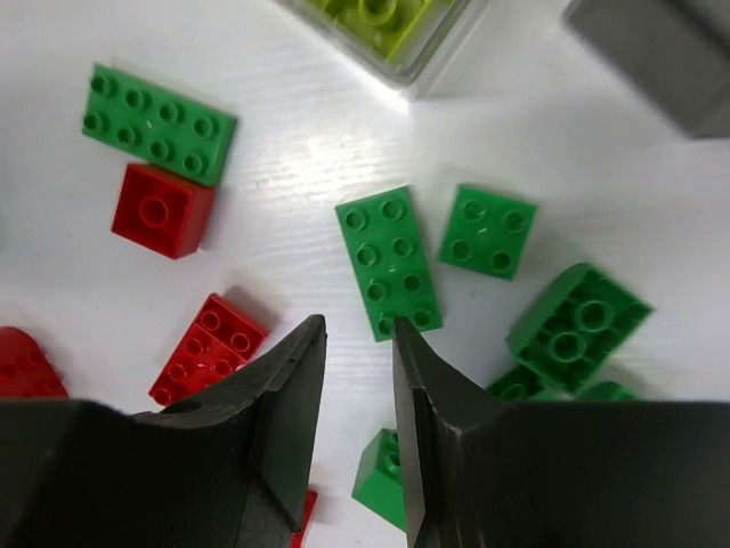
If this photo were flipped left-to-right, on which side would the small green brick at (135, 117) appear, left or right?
Right
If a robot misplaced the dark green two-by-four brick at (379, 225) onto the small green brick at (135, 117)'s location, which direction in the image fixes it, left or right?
Right
